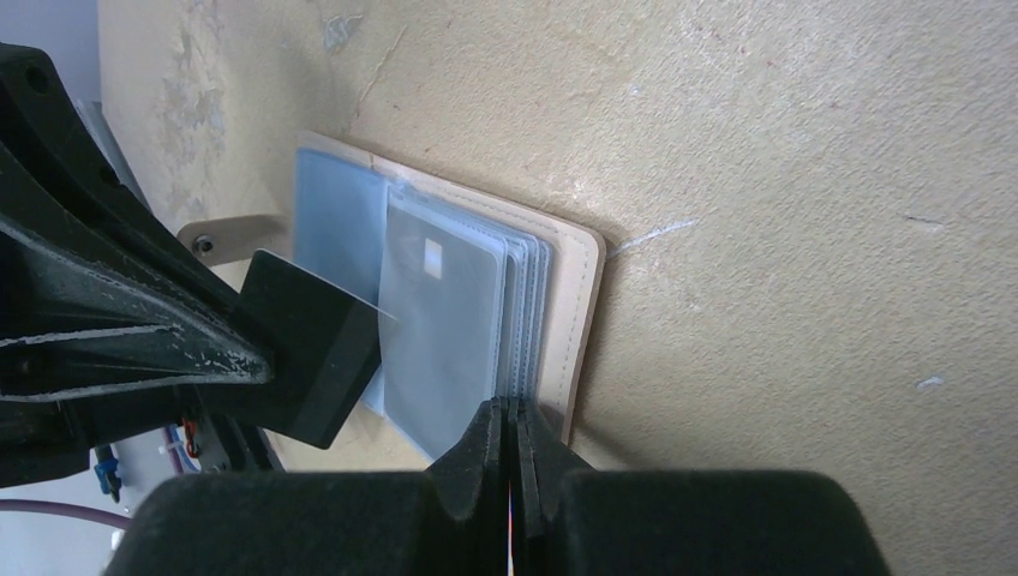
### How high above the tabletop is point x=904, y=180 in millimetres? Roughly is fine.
0 millimeters

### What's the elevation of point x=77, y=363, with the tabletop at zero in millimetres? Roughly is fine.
92 millimeters

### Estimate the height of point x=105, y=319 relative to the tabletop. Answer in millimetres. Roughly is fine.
84 millimeters

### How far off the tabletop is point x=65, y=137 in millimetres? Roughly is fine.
84 millimeters

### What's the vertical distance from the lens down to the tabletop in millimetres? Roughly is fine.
114 millimeters

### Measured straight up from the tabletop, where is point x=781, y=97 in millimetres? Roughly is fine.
0 millimeters

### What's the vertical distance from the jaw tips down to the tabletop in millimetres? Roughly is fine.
17 millimeters

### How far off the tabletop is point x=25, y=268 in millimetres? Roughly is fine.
100 millimeters

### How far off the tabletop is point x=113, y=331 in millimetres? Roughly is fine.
84 millimeters

